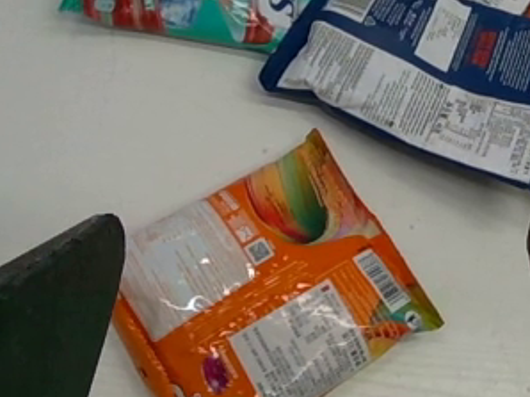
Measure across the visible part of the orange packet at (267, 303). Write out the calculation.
Real size: about 14.7 cm
Edges: (147, 381), (382, 230)
Size in the image = sqrt((382 - 147)^2 + (381 - 230)^2) = 279 px
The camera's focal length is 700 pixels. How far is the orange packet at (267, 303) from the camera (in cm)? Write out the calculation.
Distance from the camera = focal length * real size / size in the image = 700 * 14.7 / 279 = 36.9 cm
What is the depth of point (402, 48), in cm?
45.4
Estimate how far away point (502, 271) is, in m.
0.43
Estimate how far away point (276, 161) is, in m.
0.41
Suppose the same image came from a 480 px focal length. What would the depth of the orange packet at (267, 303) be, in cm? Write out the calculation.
Distance from the camera = focal length * real size / size in the image = 480 * 14.7 / 279 = 25.3 cm
